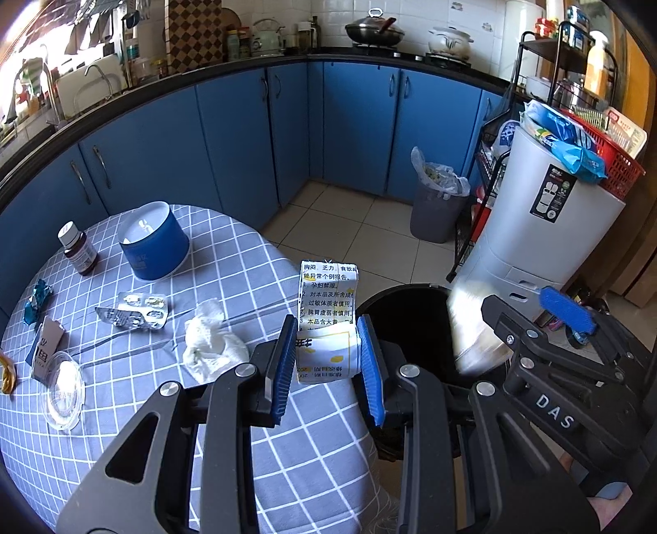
[INFO] the blue-grey checked cloth at x=285, y=462 depth from viewpoint: 13.1 cm
[INFO] the surface at x=202, y=267 z-depth: 24.3 cm
[INFO] Distance (the blue-grey checked cloth at x=285, y=462, the surface at x=202, y=267): 20.0 cm
[INFO] the surface at x=221, y=224 distance from viewpoint: 28.7 cm
[INFO] depth at the surface at x=441, y=235: 112.8 cm
[INFO] camera depth of the surface at x=194, y=416: 6.2 cm
